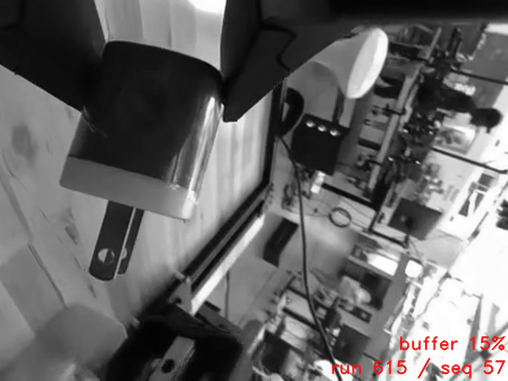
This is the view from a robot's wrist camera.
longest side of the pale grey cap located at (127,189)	3 centimeters
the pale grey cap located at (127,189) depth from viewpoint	8 centimeters
